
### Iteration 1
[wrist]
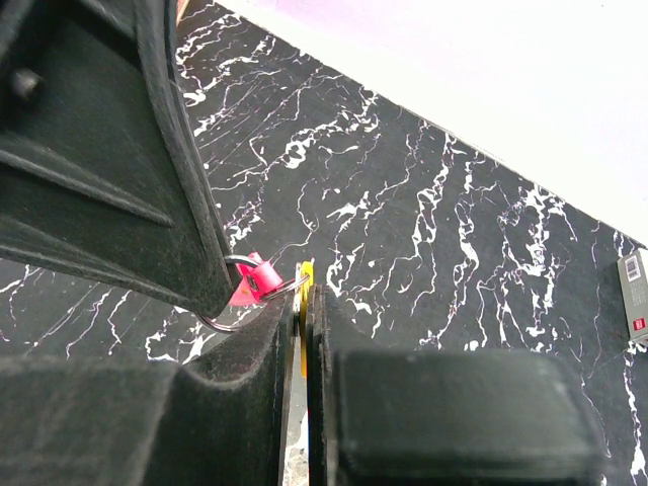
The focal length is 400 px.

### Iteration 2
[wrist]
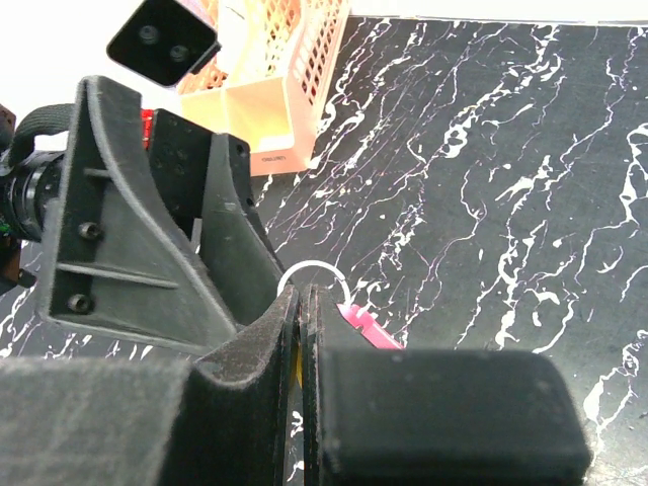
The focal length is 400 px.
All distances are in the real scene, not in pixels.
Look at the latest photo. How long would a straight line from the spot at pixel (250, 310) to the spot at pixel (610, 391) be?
246 mm
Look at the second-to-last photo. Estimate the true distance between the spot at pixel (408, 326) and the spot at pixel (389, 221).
117 mm
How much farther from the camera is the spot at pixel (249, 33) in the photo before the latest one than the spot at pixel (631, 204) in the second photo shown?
212 mm
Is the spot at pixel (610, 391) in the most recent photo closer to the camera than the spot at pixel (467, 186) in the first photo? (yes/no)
yes
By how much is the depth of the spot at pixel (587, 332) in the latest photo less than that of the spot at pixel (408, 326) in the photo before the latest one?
77 mm
